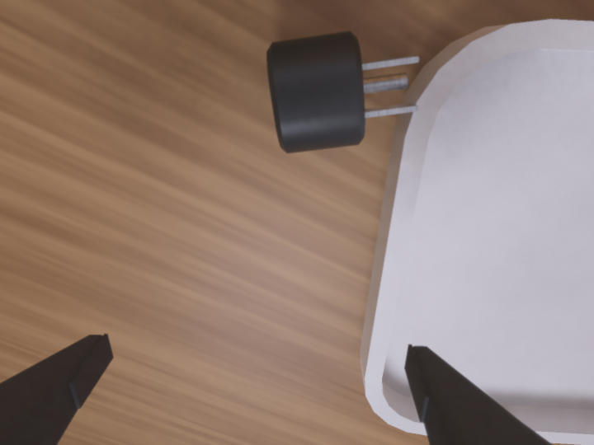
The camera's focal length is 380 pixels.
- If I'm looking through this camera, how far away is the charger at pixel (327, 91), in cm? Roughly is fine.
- 10 centimeters
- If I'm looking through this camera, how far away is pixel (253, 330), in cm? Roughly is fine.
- 17 centimeters
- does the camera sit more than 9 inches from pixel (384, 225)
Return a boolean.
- false
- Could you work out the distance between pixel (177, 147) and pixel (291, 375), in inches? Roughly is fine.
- 5 inches
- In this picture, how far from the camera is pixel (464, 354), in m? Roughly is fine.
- 0.17 meters
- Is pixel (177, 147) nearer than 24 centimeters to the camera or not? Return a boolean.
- true
